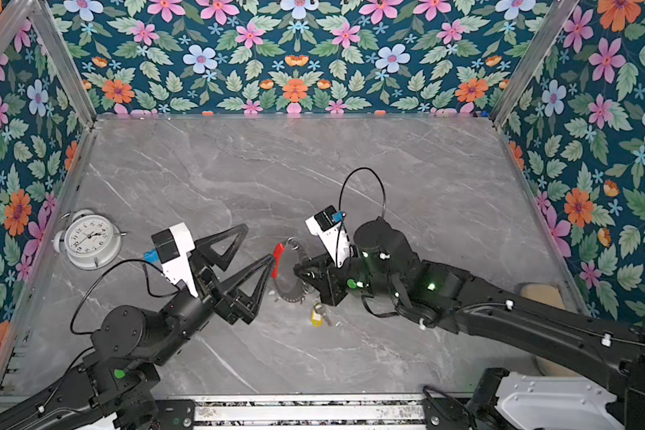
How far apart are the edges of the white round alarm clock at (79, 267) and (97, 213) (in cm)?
12.1
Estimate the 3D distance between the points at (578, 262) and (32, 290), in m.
1.225
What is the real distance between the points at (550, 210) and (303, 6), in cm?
78.4
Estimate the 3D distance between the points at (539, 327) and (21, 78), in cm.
105.8
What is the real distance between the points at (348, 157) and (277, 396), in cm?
59.8
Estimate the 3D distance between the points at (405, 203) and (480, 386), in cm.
44.5
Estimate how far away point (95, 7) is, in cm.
99.5
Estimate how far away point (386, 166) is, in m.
1.129
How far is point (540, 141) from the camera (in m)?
1.094
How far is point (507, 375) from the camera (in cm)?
66.1
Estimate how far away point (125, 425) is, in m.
0.633
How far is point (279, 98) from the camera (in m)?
1.218
